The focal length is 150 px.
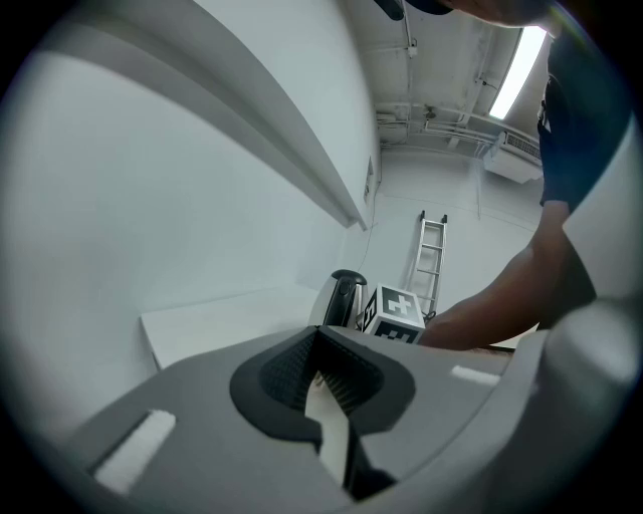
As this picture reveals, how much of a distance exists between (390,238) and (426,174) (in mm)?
1274

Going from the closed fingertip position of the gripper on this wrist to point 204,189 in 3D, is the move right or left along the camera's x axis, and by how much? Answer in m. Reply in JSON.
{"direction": "left", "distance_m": 0.349}

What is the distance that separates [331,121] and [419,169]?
7.490ft

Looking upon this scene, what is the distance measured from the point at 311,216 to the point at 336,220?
45.2cm

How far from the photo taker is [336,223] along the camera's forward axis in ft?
4.509

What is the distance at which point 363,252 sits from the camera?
2.284 meters

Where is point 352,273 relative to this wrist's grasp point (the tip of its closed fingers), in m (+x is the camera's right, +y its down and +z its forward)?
(0.065, -0.007, 0.246)

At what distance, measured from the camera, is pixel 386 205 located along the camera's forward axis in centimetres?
223.1

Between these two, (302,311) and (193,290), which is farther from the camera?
(302,311)

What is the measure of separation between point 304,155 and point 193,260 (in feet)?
2.161

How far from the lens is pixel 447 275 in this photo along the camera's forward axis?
187.7cm

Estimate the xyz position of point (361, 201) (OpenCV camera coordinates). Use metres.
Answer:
(0.396, -0.535, 1.448)

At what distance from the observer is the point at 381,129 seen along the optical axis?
5.866 feet

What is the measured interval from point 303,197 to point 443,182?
8.179 feet

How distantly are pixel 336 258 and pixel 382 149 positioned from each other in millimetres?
2200

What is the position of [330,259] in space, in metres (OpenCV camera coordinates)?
(0.079, 0.050, 1.442)

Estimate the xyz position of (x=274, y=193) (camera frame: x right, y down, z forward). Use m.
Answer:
(-0.205, -0.267, 0.617)

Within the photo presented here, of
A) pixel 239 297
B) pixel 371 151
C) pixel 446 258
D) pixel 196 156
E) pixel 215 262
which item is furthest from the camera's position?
pixel 446 258

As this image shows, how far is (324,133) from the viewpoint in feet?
1.822

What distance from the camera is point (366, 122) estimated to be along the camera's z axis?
1.148m

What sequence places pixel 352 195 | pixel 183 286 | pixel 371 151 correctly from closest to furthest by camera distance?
pixel 183 286
pixel 352 195
pixel 371 151

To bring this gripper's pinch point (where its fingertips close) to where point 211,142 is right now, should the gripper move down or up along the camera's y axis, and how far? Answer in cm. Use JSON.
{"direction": "up", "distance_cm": 38.2}

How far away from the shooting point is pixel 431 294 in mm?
1941

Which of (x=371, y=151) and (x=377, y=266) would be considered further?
(x=377, y=266)

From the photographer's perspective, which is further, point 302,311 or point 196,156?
point 302,311

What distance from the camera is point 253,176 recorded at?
49.5cm

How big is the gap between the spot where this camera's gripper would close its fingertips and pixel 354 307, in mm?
233
